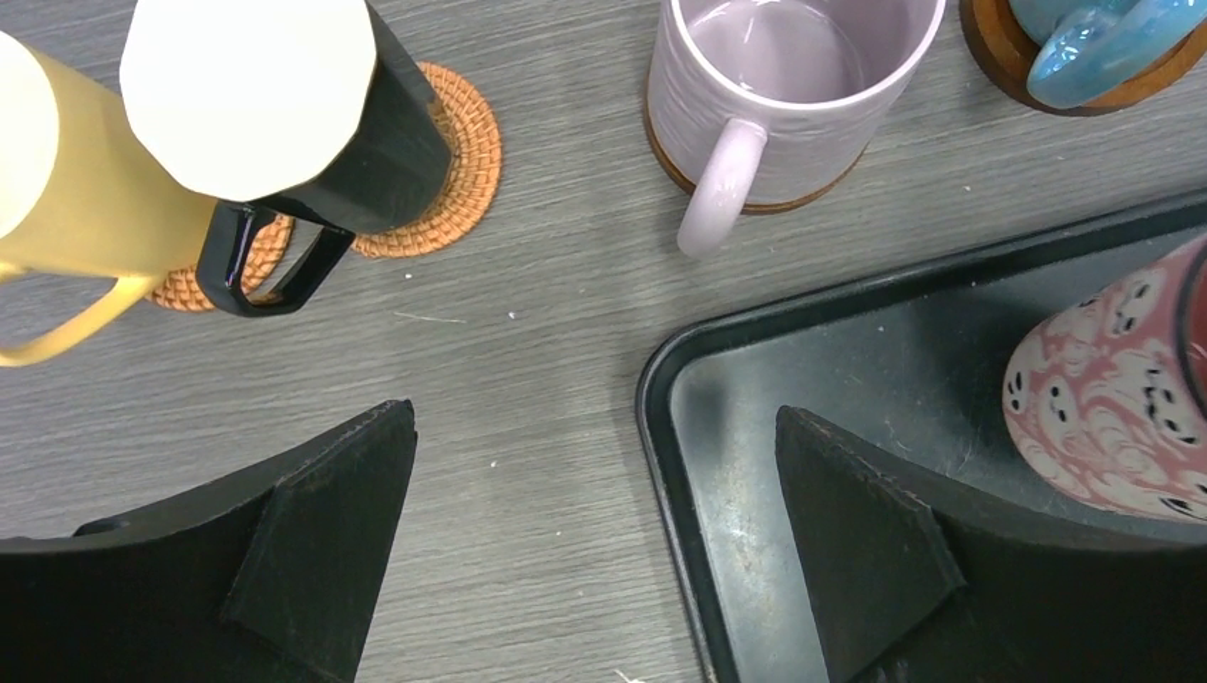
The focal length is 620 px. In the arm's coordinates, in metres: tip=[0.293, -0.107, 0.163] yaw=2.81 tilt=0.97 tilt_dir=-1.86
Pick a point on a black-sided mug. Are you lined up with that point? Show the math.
Black-sided mug: pixel (286, 114)
Spot straight below the gripper: (613, 411)
Offset right in the picture ≈ -0.096 m
Offset up in the picture ≈ 0.093 m
Picture right, in the arm's axes = (cos(yaw), sin(yaw)) = (cos(2.81), sin(2.81)) = (-0.946, 0.326)
Picture up, in the arm's axes = (-sin(yaw), cos(yaw)) = (-0.326, -0.946)
Move = offset right × picture right + offset up × picture up = -0.096 × (-0.946, 0.326) + 0.093 × (-0.326, -0.946) = (0.060, -0.119) m
Target = tip + move = (0.293, -0.107) + (0.060, -0.119) = (0.353, -0.226) m
Distance to move = √(0.060² + (-0.119)²) = 0.133 m
Lined up (within 0.02 m)? 0.133 ≥ 0.02, so no
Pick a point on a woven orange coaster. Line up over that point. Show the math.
Woven orange coaster: pixel (464, 135)
Spot straight below the gripper: (613, 411)
Offset right in the picture ≈ -0.072 m
Offset up in the picture ≈ 0.134 m
Picture right, in the arm's axes = (cos(yaw), sin(yaw)) = (cos(2.81), sin(2.81)) = (-0.946, 0.326)
Picture up, in the arm's axes = (-sin(yaw), cos(yaw)) = (-0.326, -0.946)
Move = offset right × picture right + offset up × picture up = -0.072 × (-0.946, 0.326) + 0.134 × (-0.326, -0.946) = (0.024, -0.150) m
Target = tip + move = (0.293, -0.107) + (0.024, -0.150) = (0.317, -0.257) m
Distance to move = √(0.024² + (-0.150)²) = 0.152 m
Already lined up (within 0.02 m)? 0.152 ≥ 0.02, so no
